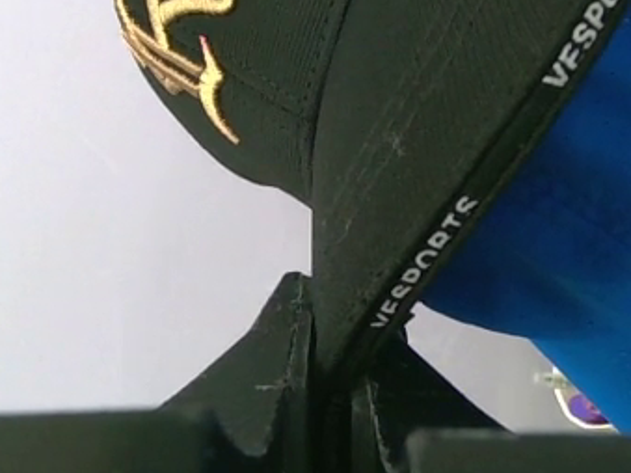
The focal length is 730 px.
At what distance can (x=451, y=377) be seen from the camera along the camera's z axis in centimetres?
8.7

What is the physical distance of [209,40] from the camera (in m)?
0.156

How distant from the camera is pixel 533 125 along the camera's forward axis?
88 mm

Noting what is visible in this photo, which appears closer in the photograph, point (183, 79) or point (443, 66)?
point (443, 66)

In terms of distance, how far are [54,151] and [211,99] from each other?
33.3 cm

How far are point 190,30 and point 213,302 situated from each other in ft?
1.123

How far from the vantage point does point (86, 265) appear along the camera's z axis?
458 mm

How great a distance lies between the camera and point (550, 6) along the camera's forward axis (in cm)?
8.7

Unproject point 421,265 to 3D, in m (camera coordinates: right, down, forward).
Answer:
(0.014, 0.004, 0.093)

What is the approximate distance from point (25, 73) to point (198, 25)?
351 millimetres

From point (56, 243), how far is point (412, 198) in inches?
15.55

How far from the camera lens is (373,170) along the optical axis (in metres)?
0.108

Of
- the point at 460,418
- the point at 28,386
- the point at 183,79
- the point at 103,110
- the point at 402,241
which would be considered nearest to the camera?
the point at 460,418

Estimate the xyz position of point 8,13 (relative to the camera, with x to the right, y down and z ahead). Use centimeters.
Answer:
(-19.8, -14.4, 46.7)

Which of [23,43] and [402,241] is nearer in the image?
[402,241]

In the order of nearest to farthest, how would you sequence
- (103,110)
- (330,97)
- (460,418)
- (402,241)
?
(460,418), (402,241), (330,97), (103,110)

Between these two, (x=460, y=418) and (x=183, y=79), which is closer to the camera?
(x=460, y=418)

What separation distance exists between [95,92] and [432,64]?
1.368ft

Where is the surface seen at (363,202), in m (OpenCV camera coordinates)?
(0.007, -0.005, 0.107)

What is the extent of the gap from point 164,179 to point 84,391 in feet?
0.467

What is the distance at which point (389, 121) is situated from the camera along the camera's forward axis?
108mm

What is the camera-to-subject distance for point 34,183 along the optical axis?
0.454 metres

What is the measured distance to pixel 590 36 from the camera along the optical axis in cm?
8.4
